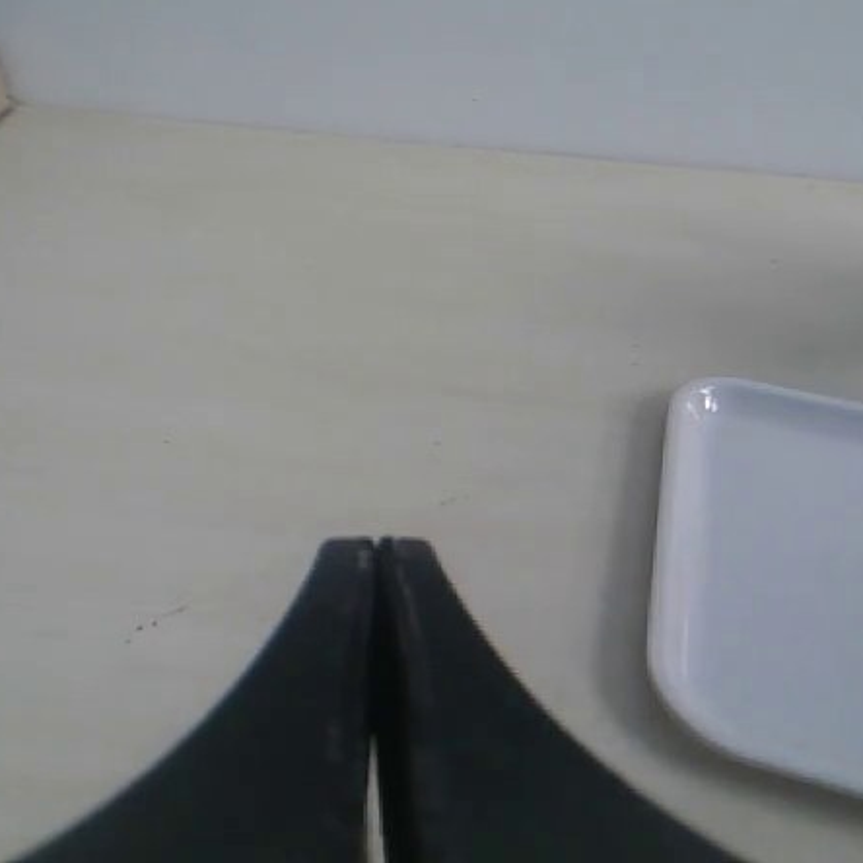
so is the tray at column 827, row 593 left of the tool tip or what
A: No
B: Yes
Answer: A
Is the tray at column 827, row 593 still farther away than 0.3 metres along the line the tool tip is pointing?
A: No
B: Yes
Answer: A
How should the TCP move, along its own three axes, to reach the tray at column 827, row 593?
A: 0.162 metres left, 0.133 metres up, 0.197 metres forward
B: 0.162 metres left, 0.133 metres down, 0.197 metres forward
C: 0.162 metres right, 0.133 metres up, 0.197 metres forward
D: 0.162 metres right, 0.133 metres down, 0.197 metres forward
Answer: D
